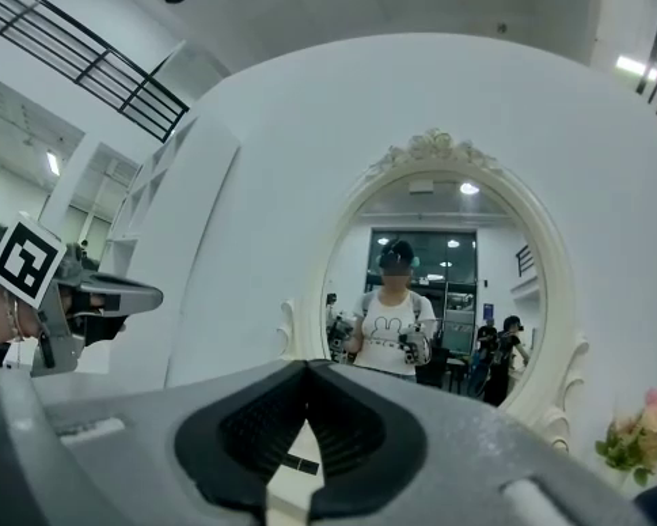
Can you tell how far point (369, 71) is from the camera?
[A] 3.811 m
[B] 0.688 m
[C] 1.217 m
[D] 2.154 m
B
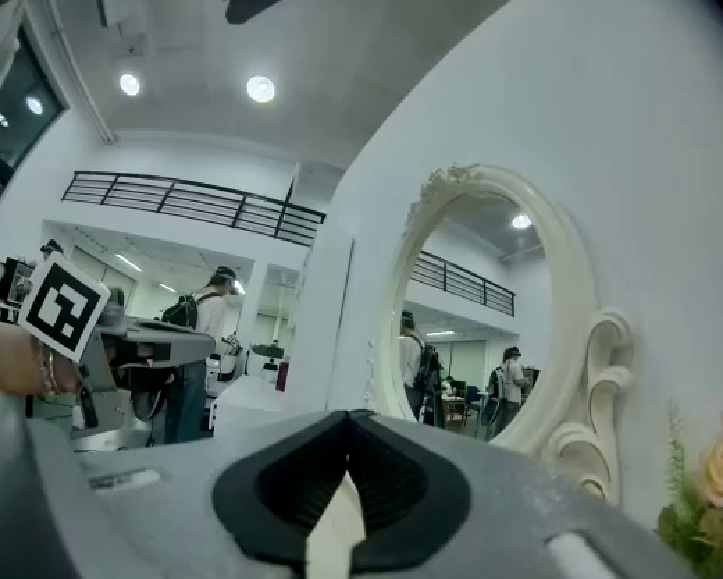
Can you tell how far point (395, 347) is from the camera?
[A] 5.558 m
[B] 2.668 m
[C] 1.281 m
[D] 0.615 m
D
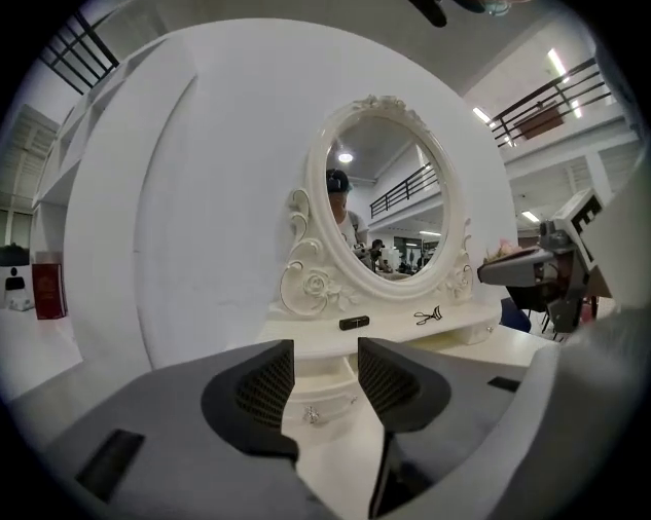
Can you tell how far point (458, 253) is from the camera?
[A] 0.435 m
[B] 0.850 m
A
